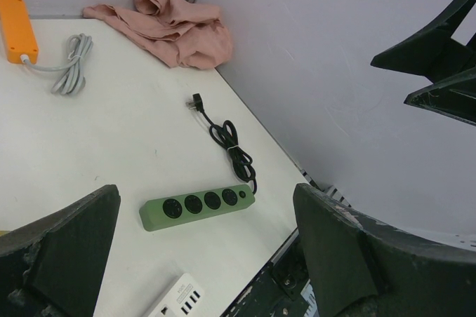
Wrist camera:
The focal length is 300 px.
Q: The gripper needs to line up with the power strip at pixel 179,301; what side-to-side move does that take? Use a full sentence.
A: To be in line with the power strip at pixel 179,301, the fingertips should slide 1.7 inches left.
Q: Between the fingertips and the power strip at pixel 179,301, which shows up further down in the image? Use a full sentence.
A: In the image, the power strip at pixel 179,301 appears further down.
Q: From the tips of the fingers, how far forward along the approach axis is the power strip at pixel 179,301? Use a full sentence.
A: Projected onto the approach axis, the distance from the fingertips to the power strip at pixel 179,301 comes to 1.2 inches.
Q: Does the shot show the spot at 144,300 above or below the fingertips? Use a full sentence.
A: The spot at 144,300 appears below the fingertips in the shot.
